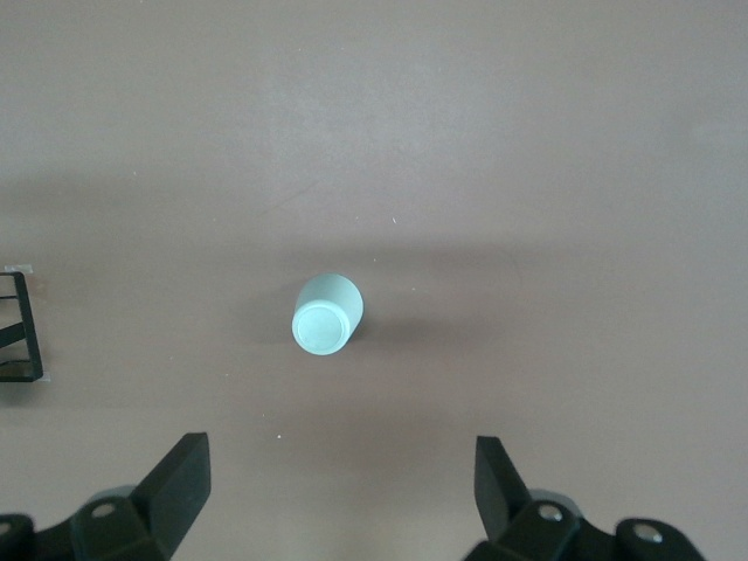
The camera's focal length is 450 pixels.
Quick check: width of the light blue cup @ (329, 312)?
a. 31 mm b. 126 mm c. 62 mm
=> c.
